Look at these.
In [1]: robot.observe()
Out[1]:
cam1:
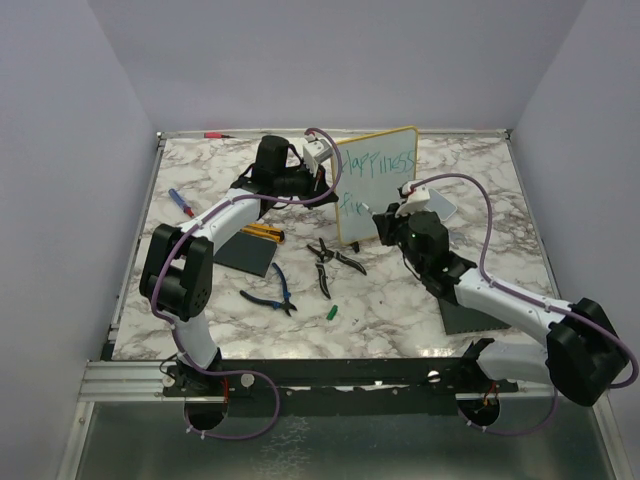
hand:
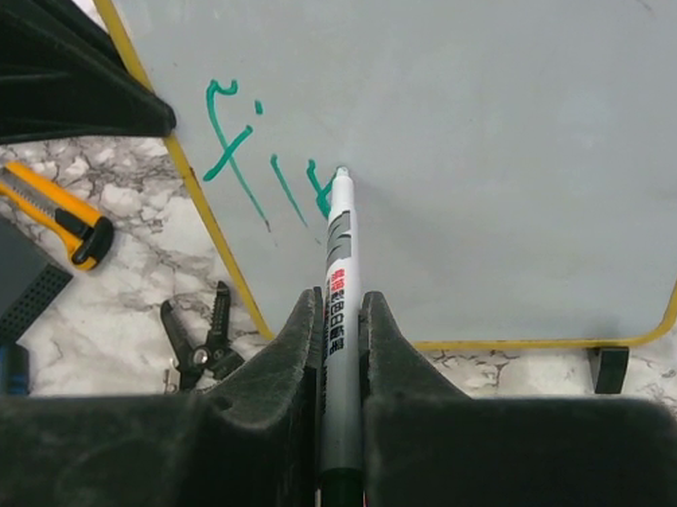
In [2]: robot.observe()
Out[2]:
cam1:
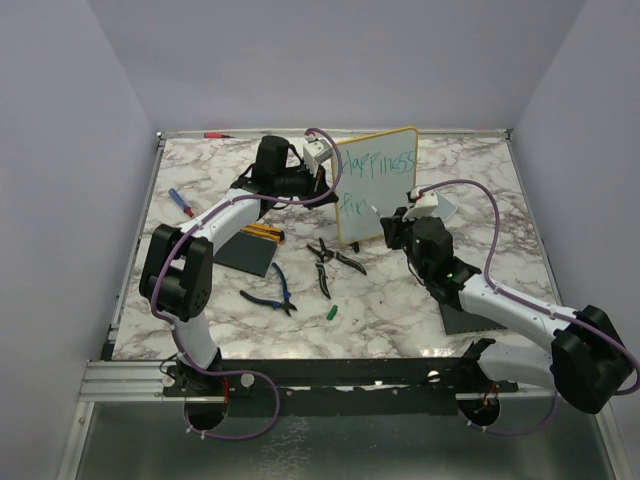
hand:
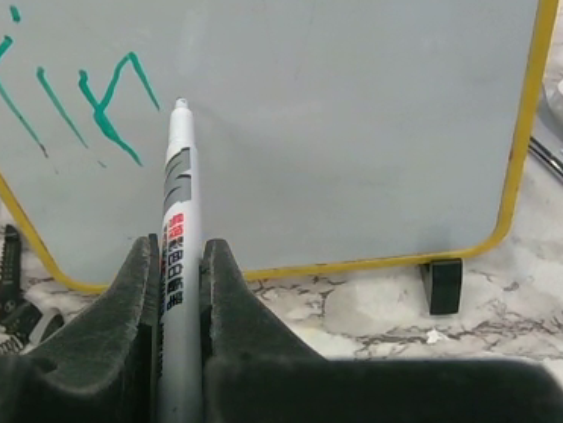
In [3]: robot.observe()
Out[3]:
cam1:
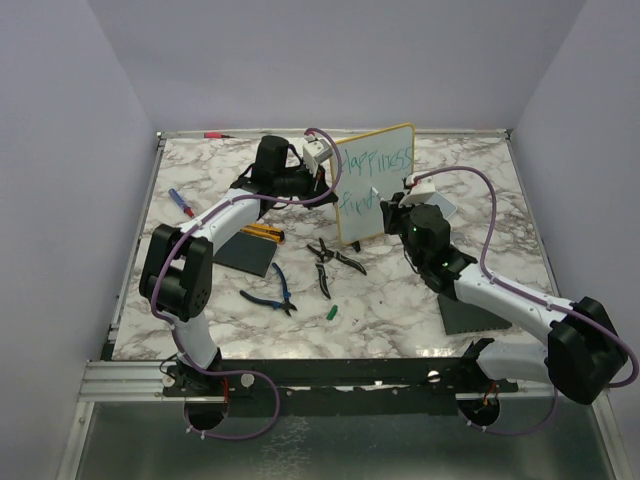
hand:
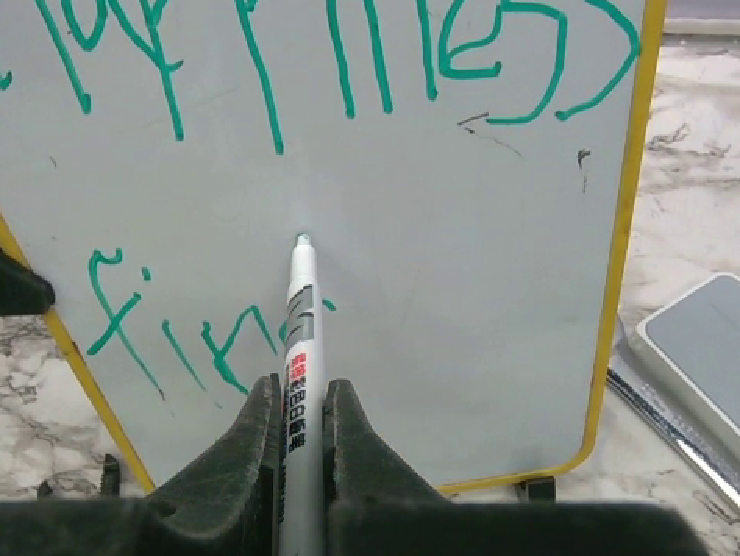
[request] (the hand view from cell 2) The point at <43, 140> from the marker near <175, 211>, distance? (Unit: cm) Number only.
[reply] 9.4
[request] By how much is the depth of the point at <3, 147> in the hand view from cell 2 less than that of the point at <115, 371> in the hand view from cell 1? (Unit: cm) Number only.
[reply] 12.6
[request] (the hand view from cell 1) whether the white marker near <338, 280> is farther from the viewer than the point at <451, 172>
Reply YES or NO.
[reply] NO
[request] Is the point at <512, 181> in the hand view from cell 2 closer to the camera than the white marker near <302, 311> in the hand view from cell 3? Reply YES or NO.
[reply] NO
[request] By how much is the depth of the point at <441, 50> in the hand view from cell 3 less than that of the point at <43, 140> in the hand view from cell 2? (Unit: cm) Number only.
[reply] 4.9
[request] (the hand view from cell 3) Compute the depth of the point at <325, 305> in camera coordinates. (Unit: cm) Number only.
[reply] 21.7
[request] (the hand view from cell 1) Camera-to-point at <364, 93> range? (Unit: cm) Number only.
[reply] 18.0
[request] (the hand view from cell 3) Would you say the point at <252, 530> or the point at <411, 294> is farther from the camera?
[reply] point at <411, 294>
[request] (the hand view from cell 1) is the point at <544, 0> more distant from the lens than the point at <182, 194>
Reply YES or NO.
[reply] NO
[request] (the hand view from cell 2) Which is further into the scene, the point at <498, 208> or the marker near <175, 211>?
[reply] point at <498, 208>
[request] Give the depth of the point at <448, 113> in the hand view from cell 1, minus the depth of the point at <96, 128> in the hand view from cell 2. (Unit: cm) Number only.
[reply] -3.5
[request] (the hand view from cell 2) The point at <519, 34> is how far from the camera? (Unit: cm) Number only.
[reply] 20.0
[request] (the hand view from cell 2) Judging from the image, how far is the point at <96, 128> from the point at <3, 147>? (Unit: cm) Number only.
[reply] 3.9
